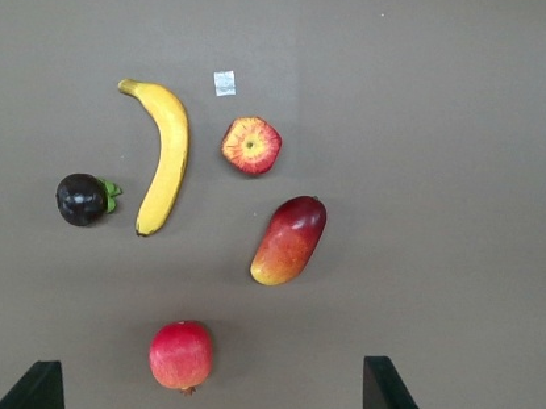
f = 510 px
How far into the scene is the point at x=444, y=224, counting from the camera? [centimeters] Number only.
67.5
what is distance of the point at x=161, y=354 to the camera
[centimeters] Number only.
60.3
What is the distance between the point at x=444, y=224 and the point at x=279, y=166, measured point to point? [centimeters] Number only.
22.8
